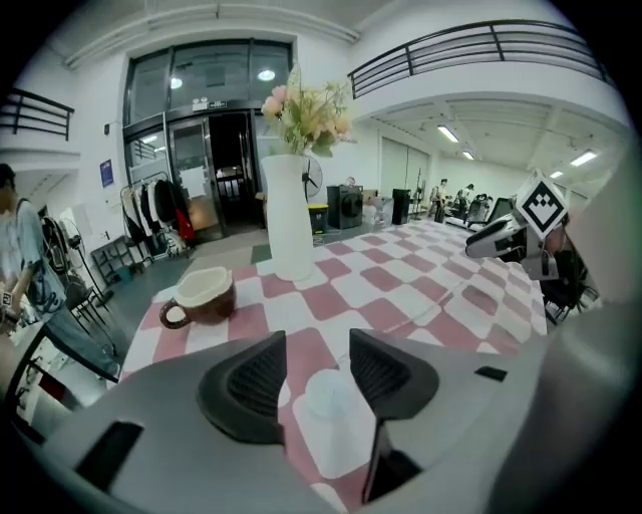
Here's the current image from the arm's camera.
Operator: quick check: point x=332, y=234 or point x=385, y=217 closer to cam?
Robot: Point x=332, y=234
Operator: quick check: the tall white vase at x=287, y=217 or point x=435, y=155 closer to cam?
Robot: The tall white vase at x=287, y=217
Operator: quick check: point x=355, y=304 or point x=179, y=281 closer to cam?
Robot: Point x=355, y=304
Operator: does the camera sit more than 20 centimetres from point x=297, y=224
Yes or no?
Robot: Yes
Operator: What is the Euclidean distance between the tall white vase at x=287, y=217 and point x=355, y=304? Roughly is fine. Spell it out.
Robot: Nineteen centimetres
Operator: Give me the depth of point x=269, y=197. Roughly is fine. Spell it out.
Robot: Twenty-five centimetres
